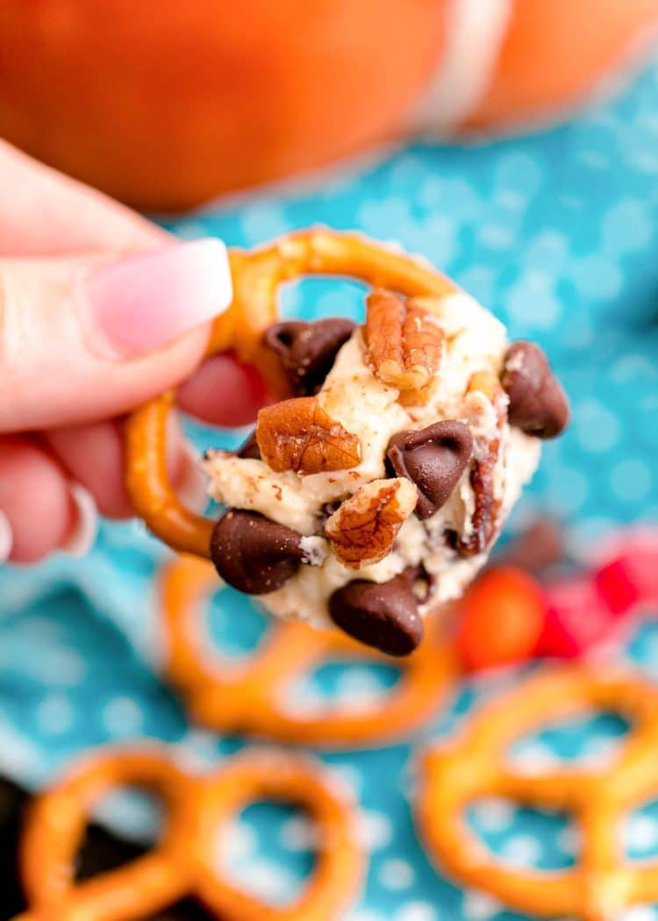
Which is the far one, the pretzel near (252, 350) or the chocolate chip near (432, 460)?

The pretzel.

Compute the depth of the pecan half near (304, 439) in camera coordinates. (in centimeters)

15 cm.

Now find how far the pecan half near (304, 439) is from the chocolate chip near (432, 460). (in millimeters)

12 mm.

